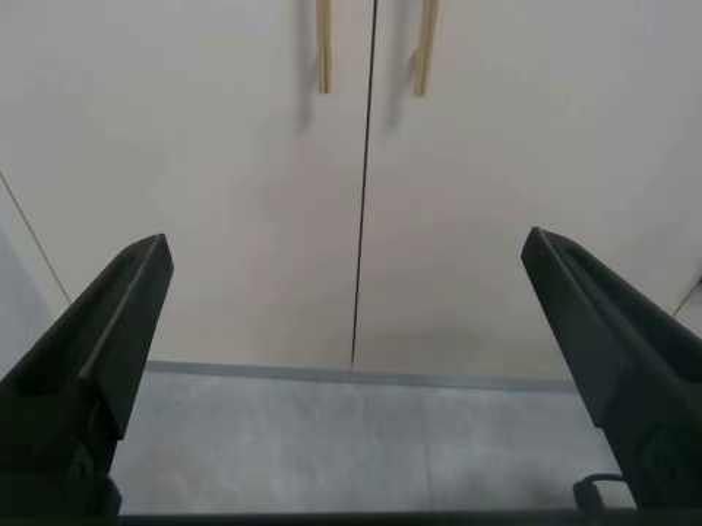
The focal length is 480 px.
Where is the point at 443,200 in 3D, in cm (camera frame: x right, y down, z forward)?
(9.4, -6.4, 50.1)

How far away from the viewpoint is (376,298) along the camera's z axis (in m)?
0.602

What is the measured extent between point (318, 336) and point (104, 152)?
35.3 centimetres

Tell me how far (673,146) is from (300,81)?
1.154ft

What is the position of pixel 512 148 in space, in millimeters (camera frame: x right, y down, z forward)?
(151, -109, 462)

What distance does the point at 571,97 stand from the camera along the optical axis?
1.402 feet

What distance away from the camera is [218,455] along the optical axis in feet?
2.284

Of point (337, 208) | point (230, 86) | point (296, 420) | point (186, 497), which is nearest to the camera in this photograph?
point (230, 86)

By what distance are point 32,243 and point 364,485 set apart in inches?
21.55

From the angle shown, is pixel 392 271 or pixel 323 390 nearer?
pixel 392 271

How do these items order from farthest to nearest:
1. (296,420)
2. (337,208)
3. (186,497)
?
1. (296,420)
2. (186,497)
3. (337,208)

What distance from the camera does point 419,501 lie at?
67.8 centimetres

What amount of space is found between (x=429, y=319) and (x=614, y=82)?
0.332 meters

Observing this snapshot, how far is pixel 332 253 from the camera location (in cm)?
54.9

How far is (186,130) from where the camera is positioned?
439 millimetres

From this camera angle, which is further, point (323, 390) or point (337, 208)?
point (323, 390)

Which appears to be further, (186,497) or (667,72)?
(186,497)

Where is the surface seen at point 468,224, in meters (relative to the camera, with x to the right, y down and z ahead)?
(0.124, -0.042, 0.522)

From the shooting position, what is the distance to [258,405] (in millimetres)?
762

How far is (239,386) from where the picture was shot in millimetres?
786

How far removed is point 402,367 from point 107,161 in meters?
0.476

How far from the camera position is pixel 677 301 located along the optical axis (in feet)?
1.993

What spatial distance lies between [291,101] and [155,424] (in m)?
0.561
